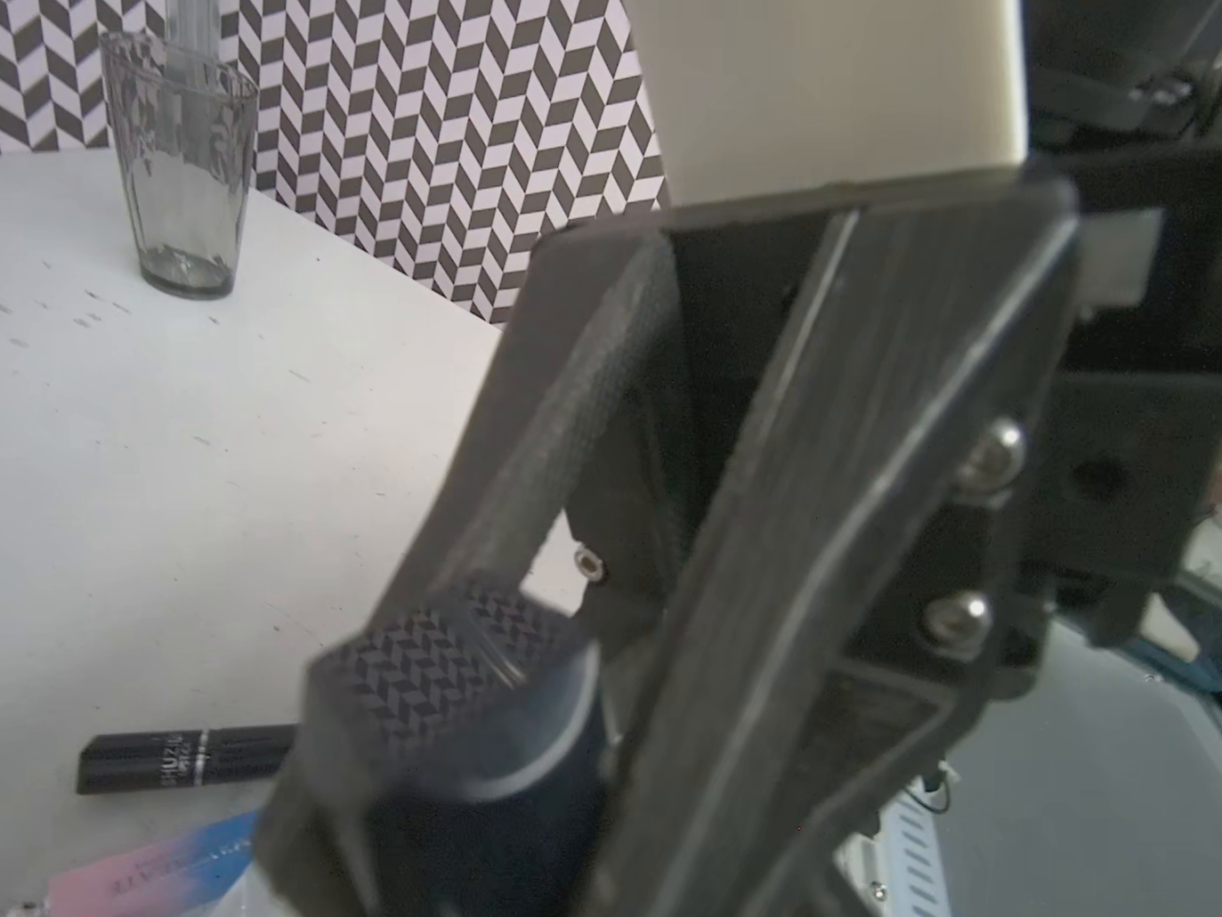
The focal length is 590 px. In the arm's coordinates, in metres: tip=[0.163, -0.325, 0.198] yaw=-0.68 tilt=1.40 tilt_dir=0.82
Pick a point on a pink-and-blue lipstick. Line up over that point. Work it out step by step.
Pink-and-blue lipstick: at (138, 878)
Where the gripper would land: (594, 847)
Error right in the picture ≈ -0.102 m
Error up in the picture ≈ 0.048 m (as if seen from straight overhead; perspective puts the point's pixel below the landing spot)
Picture right, in the arm's axes = (cos(yaw), sin(yaw)) = (cos(-0.68), sin(-0.68)) = (0.778, -0.629)
Picture up, in the arm's axes = (-sin(yaw), cos(yaw)) = (0.629, 0.778)
Move = error right × picture right + error up × picture up = -0.102 × (0.778, -0.629) + 0.048 × (0.629, 0.778) = (-0.049, 0.102) m
Target = tip + move = (0.163, -0.325) + (-0.049, 0.102) = (0.114, -0.223) m
Distance to move = √((-0.049)² + 0.102²) = 0.113 m
Lined up already (within 0.02 m)? 0.113 ≥ 0.02, so no
